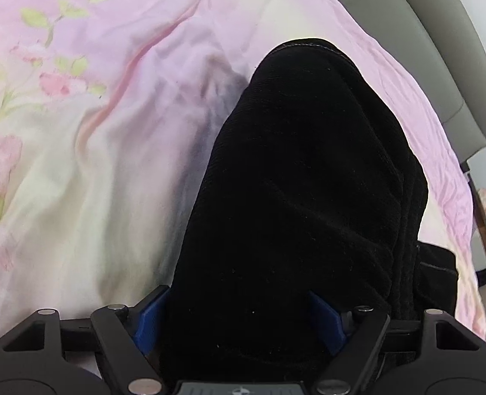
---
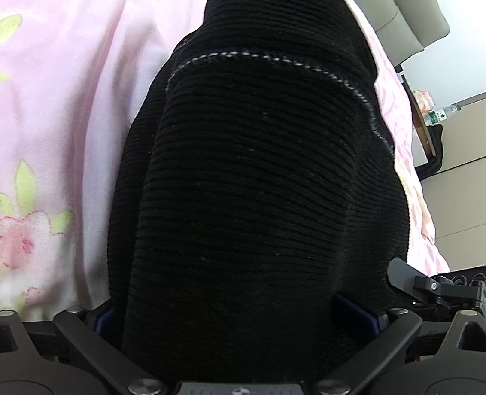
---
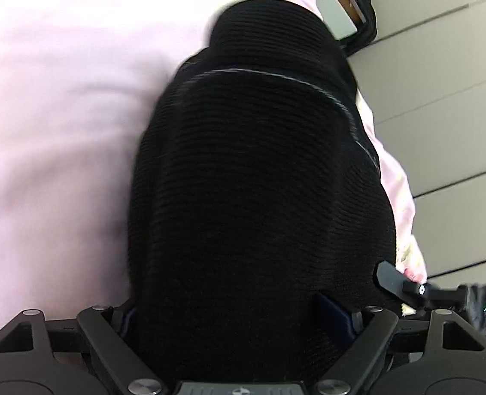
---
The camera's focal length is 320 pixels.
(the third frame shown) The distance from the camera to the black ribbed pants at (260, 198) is 10.0 cm.
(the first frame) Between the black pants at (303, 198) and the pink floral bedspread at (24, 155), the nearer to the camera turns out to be the pink floral bedspread.
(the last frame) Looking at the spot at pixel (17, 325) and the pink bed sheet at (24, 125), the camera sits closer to the spot at pixel (17, 325).
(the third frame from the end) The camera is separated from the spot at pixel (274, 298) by 12.8 cm.
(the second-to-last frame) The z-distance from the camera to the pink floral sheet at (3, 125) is 10.5 cm.
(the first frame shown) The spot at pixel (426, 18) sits 94.0 cm from the camera.
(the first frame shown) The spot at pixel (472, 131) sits 118.9 cm from the camera.
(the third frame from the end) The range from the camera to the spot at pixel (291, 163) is 15.4 cm.
